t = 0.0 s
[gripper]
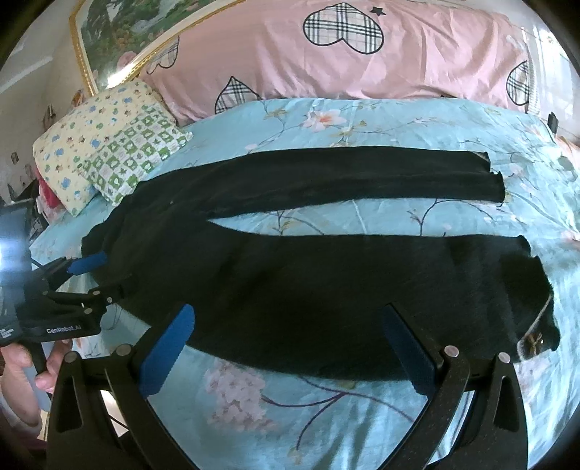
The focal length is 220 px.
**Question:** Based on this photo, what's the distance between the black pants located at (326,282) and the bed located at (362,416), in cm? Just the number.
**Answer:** 9.5

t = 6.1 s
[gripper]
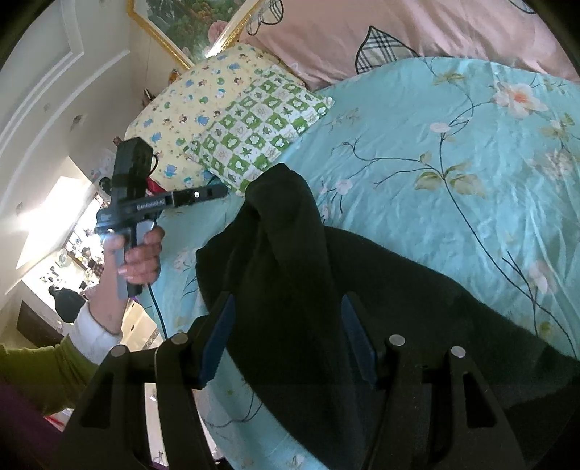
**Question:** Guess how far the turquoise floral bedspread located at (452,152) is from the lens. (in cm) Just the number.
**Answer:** 19.4

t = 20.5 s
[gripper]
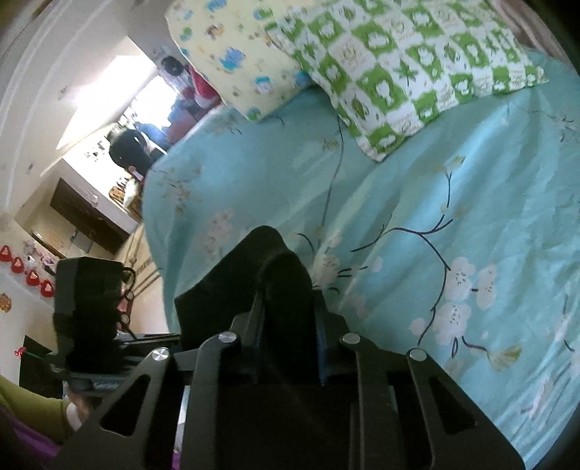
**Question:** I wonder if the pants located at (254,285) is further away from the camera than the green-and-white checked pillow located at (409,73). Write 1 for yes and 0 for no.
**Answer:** 0

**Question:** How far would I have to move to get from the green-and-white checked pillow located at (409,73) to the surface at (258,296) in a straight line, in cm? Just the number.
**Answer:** 24.2

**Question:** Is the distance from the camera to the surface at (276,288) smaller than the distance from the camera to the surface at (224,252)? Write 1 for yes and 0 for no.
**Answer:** 1

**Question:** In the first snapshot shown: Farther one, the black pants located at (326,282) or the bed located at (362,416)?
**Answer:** black pants

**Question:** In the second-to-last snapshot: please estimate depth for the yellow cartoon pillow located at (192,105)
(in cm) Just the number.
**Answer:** 50.2

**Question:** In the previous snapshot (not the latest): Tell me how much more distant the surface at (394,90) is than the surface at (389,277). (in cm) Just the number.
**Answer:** 17.1

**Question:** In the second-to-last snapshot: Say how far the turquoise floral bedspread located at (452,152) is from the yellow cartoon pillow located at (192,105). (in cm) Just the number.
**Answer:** 61.9

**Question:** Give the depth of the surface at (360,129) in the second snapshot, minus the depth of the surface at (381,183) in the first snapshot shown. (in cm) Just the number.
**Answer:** 10.9

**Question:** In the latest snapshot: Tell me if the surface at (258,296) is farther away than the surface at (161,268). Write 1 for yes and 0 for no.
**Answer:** 0

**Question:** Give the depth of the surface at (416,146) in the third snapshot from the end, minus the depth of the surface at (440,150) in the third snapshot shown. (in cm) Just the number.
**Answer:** 12.6

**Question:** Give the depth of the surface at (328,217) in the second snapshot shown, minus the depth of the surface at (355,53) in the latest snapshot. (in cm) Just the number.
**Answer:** 10.7

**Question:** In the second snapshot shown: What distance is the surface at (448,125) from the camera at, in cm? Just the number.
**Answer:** 21.7

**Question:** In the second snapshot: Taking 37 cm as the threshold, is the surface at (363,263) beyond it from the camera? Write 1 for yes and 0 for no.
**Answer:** 0

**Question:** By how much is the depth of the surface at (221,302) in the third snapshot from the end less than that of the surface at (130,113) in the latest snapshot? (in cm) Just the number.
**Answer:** 308.0

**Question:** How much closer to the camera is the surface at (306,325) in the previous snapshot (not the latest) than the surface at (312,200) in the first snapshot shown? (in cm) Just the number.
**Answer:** 7.5

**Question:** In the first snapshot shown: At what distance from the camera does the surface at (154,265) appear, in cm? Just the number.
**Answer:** 22.3

